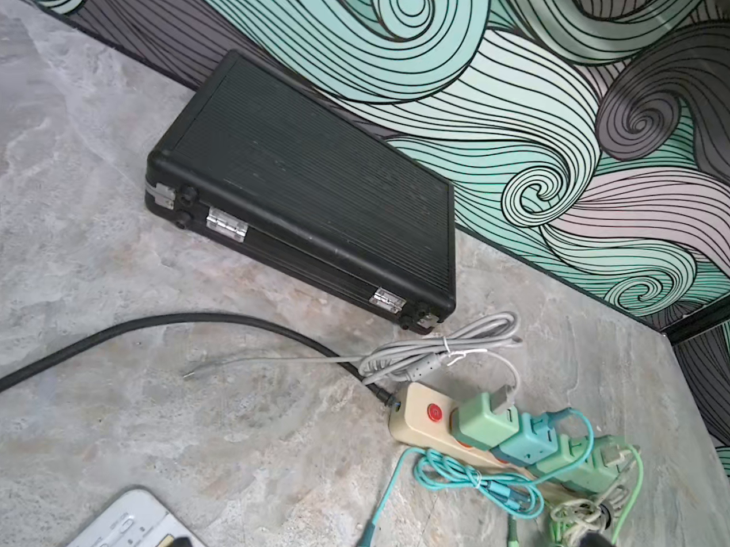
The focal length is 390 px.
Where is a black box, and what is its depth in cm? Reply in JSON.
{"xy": [265, 174], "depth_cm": 35.2}
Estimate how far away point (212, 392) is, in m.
0.303
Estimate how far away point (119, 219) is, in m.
0.333
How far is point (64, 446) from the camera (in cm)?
24.4
